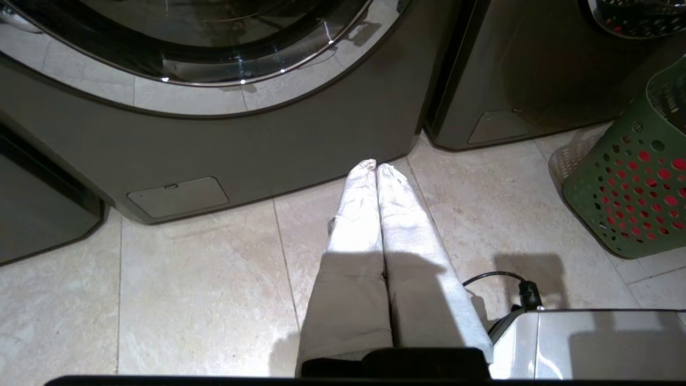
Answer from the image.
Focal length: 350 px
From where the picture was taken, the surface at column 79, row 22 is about 37.1 cm away.
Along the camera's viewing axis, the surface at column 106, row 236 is 76.4 cm out.
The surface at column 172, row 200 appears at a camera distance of 69.7 cm.
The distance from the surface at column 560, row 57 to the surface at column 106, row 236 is 98.7 cm.
